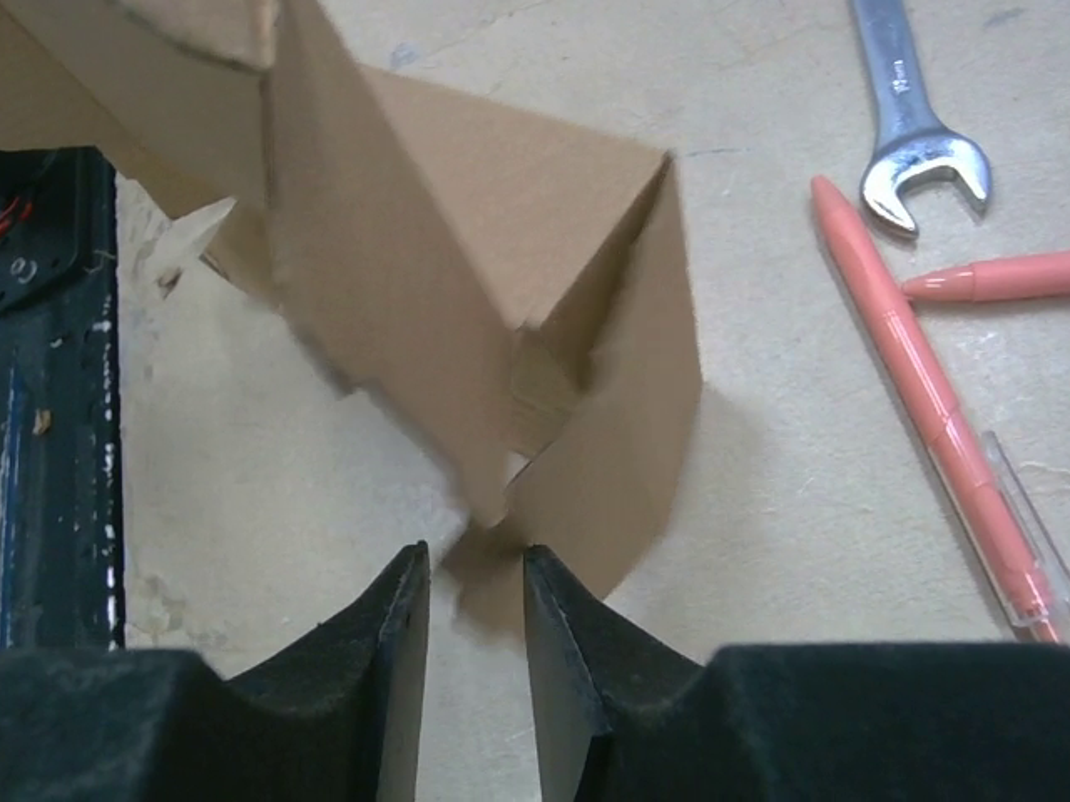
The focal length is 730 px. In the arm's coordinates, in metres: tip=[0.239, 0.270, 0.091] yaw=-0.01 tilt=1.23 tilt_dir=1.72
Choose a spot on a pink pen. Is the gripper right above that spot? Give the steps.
Pink pen: pixel (1027, 572)
Where the gripper would land: (587, 591)
Gap right in the picture ≈ 0.108 m
Gap up in the picture ≈ -0.003 m
Picture right, in the arm's axes = (cos(yaw), sin(yaw)) = (cos(-0.01), sin(-0.01)) = (1.000, -0.010)
Picture up, in the arm's axes = (-sin(yaw), cos(yaw)) = (0.010, 1.000)
Move = gap right × picture right + gap up × picture up = 0.108 × (1.000, -0.010) + (-0.003) × (0.010, 1.000) = (0.108, -0.004) m
Target = tip + move = (0.239, 0.270) + (0.108, -0.004) = (0.347, 0.266) m
Distance to move = √(0.108² + (-0.004)²) = 0.108 m
Lined up (within 0.02 m)? 0.108 ≥ 0.02, so no
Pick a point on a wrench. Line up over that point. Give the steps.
Wrench: pixel (923, 151)
Where the gripper would land: (587, 591)
Gap right in the picture ≈ 0.112 m
Gap up in the picture ≈ 0.120 m
Picture right, in the arm's axes = (cos(yaw), sin(yaw)) = (cos(-0.01), sin(-0.01)) = (1.000, -0.010)
Picture up, in the arm's axes = (-sin(yaw), cos(yaw)) = (0.010, 1.000)
Move = gap right × picture right + gap up × picture up = 0.112 × (1.000, -0.010) + 0.120 × (0.010, 1.000) = (0.113, 0.119) m
Target = tip + move = (0.239, 0.270) + (0.113, 0.119) = (0.352, 0.389) m
Distance to move = √(0.113² + 0.119²) = 0.164 m
Lined up before the move (within 0.02 m)? 0.164 ≥ 0.02, so no
